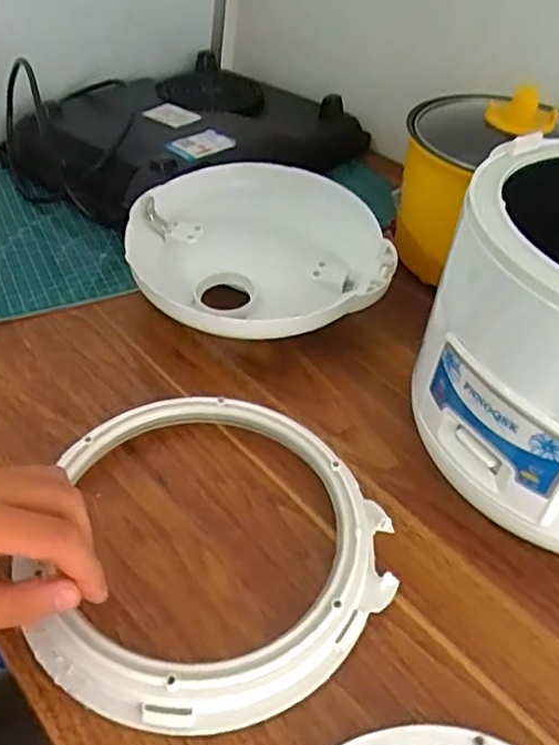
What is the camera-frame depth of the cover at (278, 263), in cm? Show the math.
Edges: (124, 254), (398, 256)
Real size parallel to the image plane ≈ 22.7 cm
Size in pixels = sqrt((398 - 124)^2 + (256 - 254)^2) = 274 px
Focal length ≈ 640 px
Depth = focal length * real size / size in pixels = 640 * 22.7 / 274 = 53.0 cm
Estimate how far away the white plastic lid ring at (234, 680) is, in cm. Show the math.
Edges: (23, 630), (363, 627)
Real size parallel to the image plane ≈ 19.2 cm
Size in pixels = sqrt((363 - 23)^2 + (630 - 627)^2) = 340 px
Depth = focal length * real size / size in pixels = 640 * 19.2 / 340 = 36.1 cm
